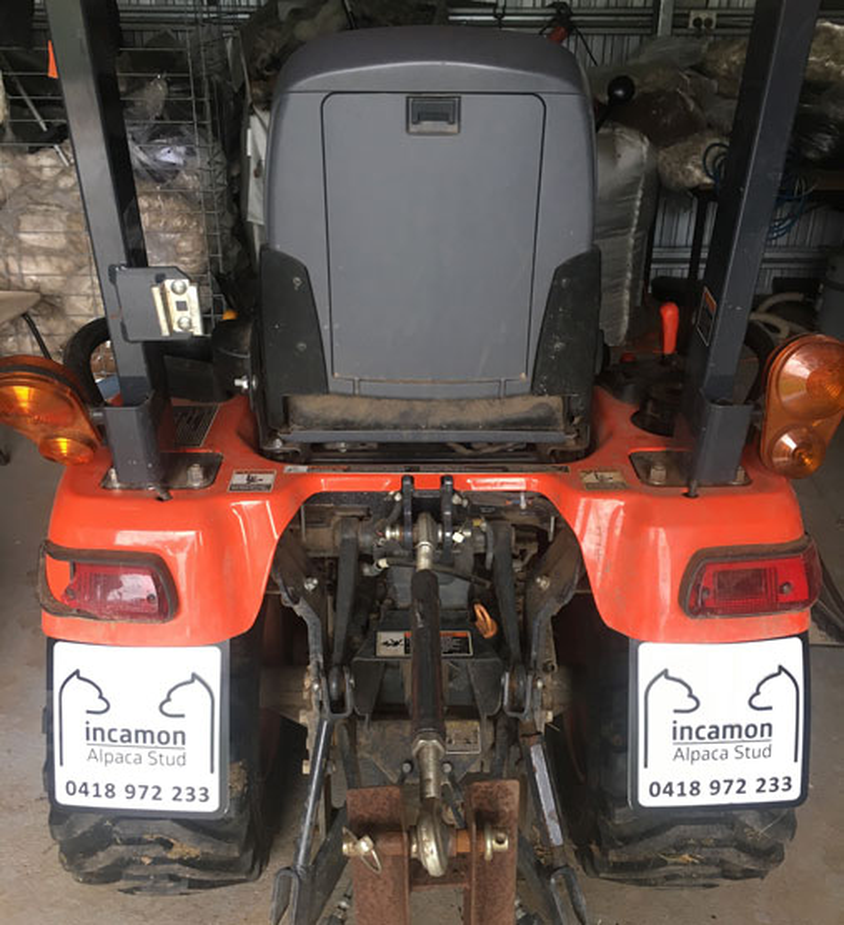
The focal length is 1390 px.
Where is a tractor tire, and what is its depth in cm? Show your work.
Pixel: (646, 829)
Endpoints: (566, 716), (726, 879)
Size in pixels = √((726 − 566)² + (879 − 716)²) = 228 px
Physical size ≈ 34.6 cm
Depth = focal length × physical size ÷ size in pixels = 1390 × 34.6 ÷ 228 = 210.9 cm
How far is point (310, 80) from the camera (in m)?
1.714
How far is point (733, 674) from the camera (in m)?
1.931
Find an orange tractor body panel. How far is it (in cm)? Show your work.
Pixel: (583, 496)
Endpoints: (50, 536), (803, 529)
Size in pixels = √((803 − 50)² + (536 − 529)²) = 753 px
Physical size ≈ 103.0 cm
Depth = focal length × physical size ÷ size in pixels = 1390 × 103.0 ÷ 753 = 190.1 cm
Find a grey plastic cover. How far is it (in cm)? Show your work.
Pixel: (430, 203)
Endpoints: (426, 396), (433, 27)
Size in pixels = √((433 − 426)² + (396 − 27)²) = 369 px
Physical size ≈ 47.2 cm
Depth = focal length × physical size ÷ size in pixels = 1390 × 47.2 ÷ 369 = 177.8 cm
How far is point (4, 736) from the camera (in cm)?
269.5
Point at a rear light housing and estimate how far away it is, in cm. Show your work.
Pixel: (751, 581)
Endpoints: (681, 589), (819, 573)
Size in pixels = √((819 − 681)² + (589 − 573)²) = 139 px
Physical size ≈ 19.0 cm
Depth = focal length × physical size ÷ size in pixels = 1390 × 19.0 ÷ 139 = 190.0 cm
